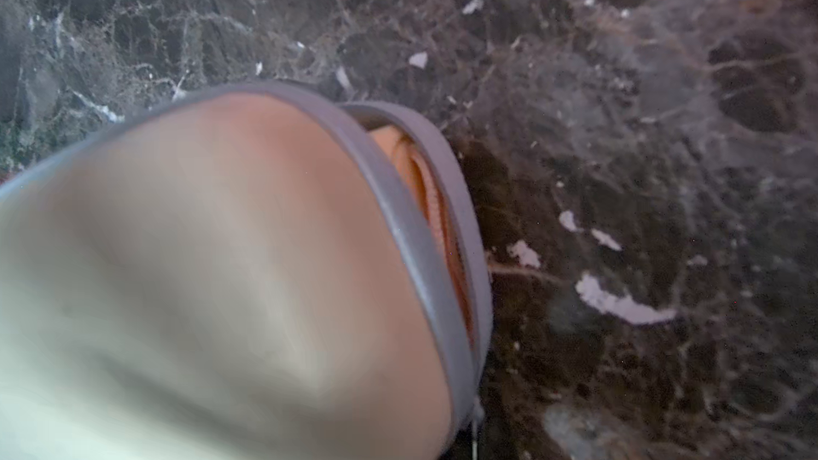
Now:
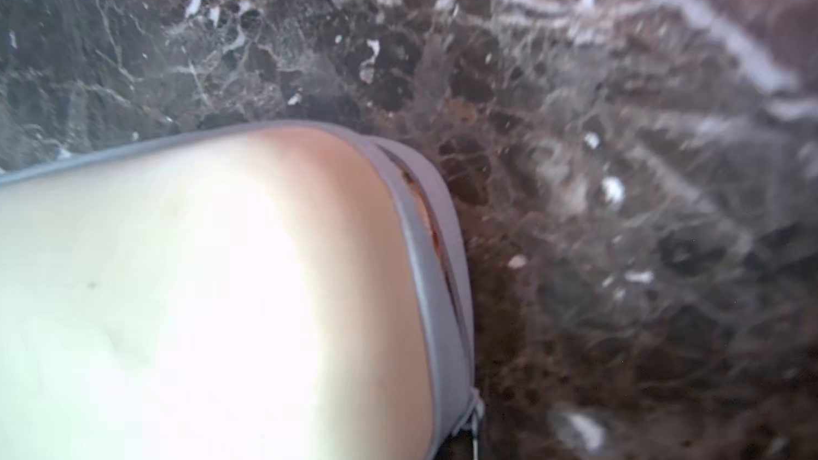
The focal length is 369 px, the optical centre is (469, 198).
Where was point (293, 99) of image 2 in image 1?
[470, 6]
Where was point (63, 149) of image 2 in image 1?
[177, 87]
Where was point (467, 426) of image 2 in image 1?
on the gripper
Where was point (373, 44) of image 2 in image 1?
out of view
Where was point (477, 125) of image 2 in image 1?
[781, 17]
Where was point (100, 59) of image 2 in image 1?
out of view
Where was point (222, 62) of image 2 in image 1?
out of view
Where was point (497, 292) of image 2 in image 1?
[810, 253]
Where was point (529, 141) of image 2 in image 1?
out of view
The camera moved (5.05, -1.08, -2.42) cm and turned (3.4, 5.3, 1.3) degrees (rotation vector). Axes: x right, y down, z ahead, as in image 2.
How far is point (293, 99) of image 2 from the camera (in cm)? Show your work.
Same point in image 1: (470, 6)
Lens distortion: small, but non-square pixels can throw off triangulation
Depth by eye ≈ 12.6 cm
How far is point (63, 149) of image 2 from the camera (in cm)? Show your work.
Same point in image 1: (177, 87)
Lens distortion: small
Without the rotation = (177, 87) rotated by (-3.4, -5.3, -1.3) degrees = (120, 110)
Shift in x = 120 - 63 = 57 px
Pixels from centre = 120 - 469 = -349 px
Depth = (focal length · move right - pixels from centre · move ahead) / shift = (369 · 5.05 - (-349) · (-2.42)) / 57 = (1863.45 - 844.58) / 57 = 1018.87 / 57 = 17.9 cm
